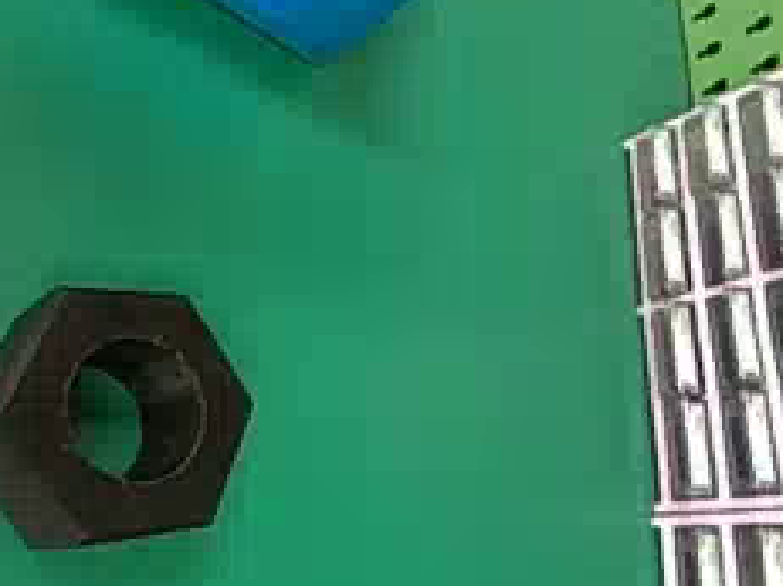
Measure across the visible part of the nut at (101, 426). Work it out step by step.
True size ~ 8.2 cm
Opposite edges: (101, 293), (101, 540)
Apparent size = 540 - 293 = 247 px
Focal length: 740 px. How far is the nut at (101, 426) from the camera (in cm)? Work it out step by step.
Distance = focal length * true size / apparent size = 740 * 8.2 / 247 = 24.6 cm
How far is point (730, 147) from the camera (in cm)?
57.1
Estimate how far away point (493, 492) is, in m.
0.435
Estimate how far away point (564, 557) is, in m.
0.464
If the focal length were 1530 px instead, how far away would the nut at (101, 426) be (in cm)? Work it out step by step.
Distance = focal length * true size / apparent size = 1530 * 8.2 / 247 = 50.8 cm
